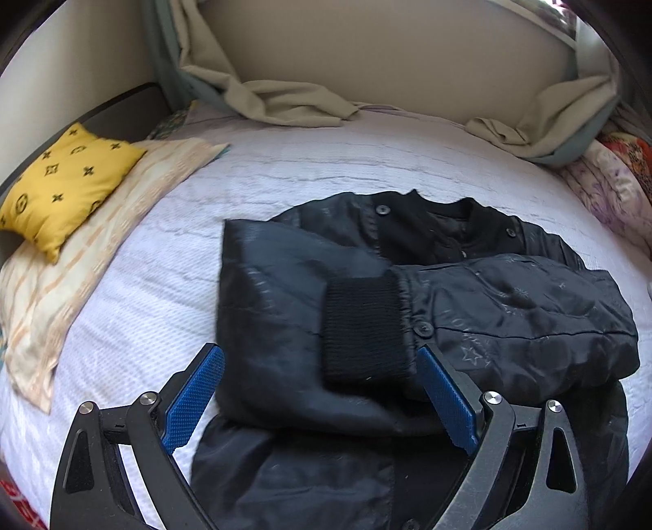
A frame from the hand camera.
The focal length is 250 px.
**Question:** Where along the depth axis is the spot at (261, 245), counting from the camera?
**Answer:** 0.207m

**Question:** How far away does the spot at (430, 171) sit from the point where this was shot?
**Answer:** 0.398m

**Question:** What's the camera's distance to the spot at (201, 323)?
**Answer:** 0.240m

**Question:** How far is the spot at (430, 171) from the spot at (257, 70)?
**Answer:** 0.636m

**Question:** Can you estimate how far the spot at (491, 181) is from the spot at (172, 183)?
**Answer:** 0.630m

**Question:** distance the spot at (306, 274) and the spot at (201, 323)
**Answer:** 0.129m

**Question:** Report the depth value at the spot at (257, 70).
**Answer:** 0.582m

